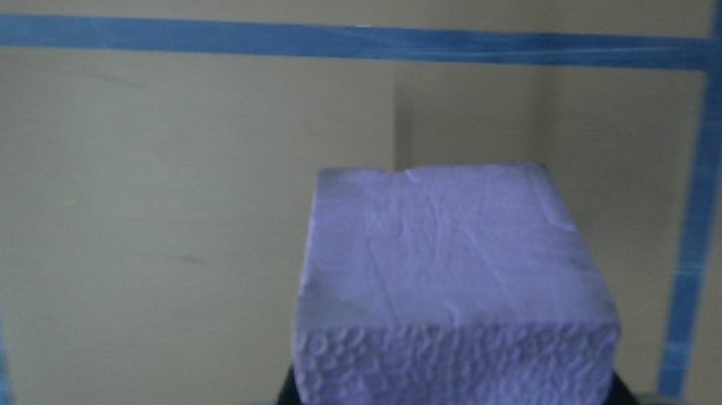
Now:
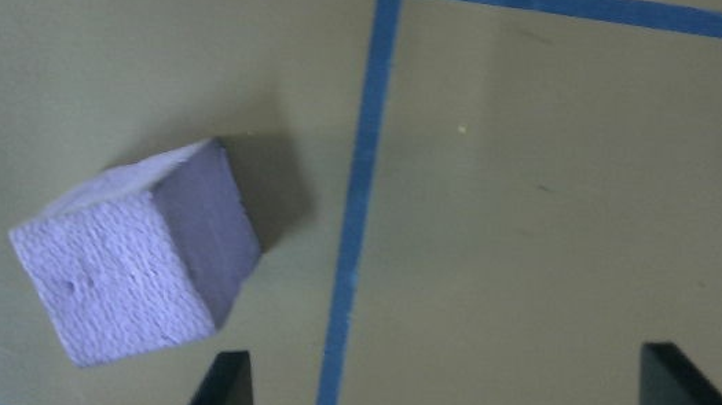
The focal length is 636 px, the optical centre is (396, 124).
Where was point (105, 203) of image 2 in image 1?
moved
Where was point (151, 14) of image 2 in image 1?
out of view
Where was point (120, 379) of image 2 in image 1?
out of view
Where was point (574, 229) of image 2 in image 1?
hidden
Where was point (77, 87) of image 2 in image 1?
out of view
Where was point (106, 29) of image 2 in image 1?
out of view
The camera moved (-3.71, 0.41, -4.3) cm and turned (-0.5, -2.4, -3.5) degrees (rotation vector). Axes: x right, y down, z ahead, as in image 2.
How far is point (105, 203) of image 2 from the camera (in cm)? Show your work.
Match in image 1: it moved, so can't triangulate
Depth by eye ~ 19.9 cm
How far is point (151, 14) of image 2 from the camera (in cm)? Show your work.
Match in image 1: out of view, so can't triangulate
Depth by eye ~ 25.8 cm
